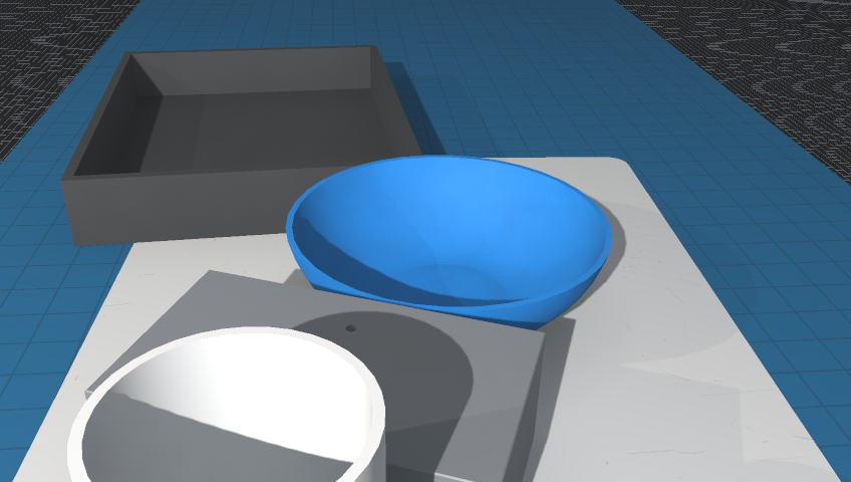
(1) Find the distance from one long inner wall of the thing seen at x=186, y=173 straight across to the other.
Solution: 7.3 in
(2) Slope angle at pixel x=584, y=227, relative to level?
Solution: 67 deg
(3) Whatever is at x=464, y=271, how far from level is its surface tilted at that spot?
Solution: 0 deg
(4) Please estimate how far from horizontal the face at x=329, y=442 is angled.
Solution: 90 deg
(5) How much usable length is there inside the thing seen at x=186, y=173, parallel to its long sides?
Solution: 8.9 in
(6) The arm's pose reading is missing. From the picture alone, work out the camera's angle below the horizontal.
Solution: 30 deg
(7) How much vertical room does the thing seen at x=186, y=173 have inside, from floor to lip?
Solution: 1.4 in
